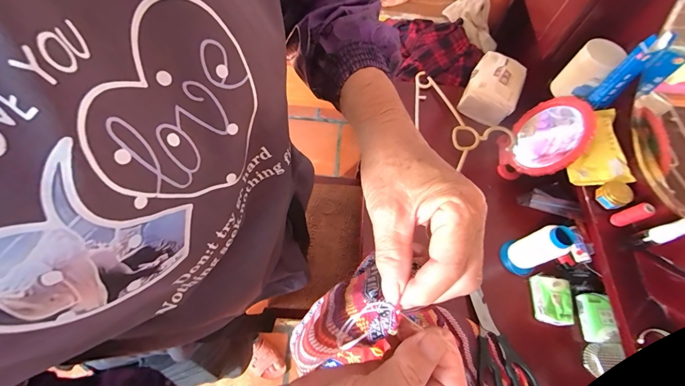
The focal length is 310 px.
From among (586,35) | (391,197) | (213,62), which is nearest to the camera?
(213,62)

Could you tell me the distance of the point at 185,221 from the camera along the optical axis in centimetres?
16.4

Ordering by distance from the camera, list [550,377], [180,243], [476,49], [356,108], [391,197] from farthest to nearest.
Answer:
[476,49] > [550,377] > [356,108] > [391,197] > [180,243]

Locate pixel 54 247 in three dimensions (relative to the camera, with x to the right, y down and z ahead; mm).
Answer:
(-104, 20, 113)

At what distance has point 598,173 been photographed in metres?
0.499

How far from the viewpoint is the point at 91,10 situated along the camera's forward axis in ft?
0.363

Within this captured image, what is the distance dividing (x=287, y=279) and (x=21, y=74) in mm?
303

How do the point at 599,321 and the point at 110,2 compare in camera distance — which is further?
the point at 599,321

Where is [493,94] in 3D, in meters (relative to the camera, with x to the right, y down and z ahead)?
(0.299, -0.195, 0.622)

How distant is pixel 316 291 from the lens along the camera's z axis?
754mm

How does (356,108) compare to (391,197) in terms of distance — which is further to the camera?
(356,108)

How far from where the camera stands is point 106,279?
13.6 cm

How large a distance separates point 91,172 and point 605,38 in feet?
2.397

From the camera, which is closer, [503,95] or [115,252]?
[115,252]

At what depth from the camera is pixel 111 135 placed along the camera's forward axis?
0.119 metres

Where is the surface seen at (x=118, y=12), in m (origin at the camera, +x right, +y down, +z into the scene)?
(-0.084, -0.068, 0.117)

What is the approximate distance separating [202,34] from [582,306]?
0.627 metres

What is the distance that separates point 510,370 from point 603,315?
0.587ft

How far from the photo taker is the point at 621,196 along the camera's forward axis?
467mm

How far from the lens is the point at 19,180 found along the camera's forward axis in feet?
0.342

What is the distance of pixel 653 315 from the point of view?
418mm

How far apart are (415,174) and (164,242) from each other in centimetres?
14.2

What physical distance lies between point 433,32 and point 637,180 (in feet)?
2.026
